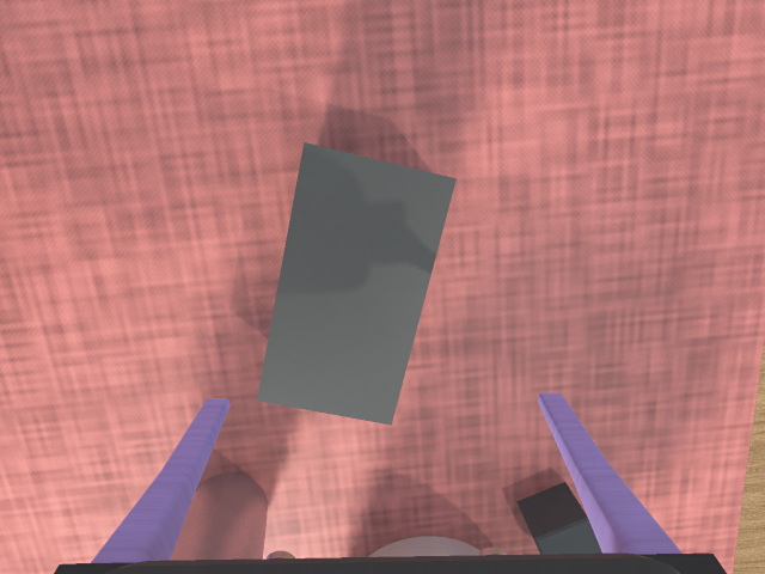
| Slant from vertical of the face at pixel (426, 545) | 18 degrees |
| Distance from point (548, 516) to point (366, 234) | 197 millimeters |
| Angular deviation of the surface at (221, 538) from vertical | 3 degrees |
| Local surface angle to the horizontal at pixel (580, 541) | 0 degrees |
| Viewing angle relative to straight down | 15 degrees |
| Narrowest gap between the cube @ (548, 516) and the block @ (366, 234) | 118 millimeters |
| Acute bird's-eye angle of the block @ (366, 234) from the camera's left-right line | 77 degrees |
